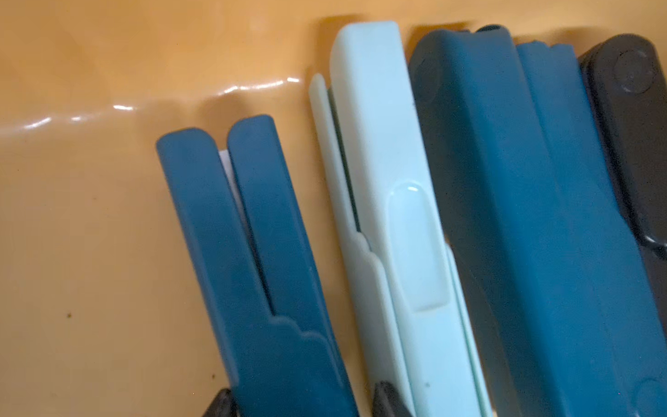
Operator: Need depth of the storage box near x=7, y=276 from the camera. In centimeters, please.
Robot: 8.2 cm
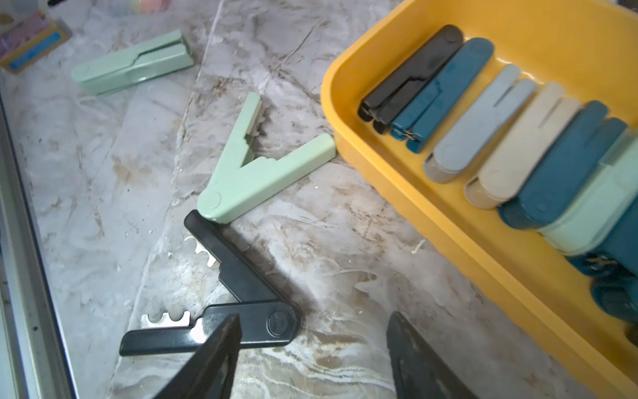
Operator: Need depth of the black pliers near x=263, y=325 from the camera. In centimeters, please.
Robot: 17.1 cm
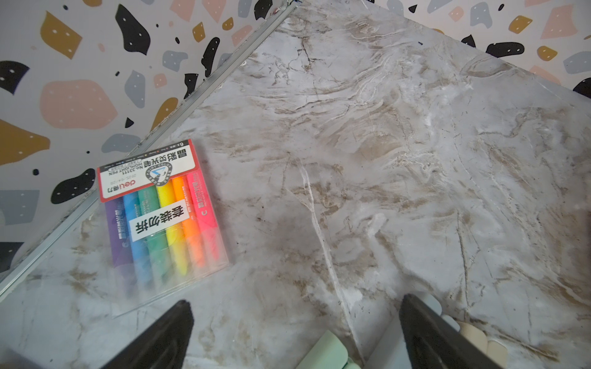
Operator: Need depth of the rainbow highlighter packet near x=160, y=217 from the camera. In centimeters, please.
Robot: 19.4 cm
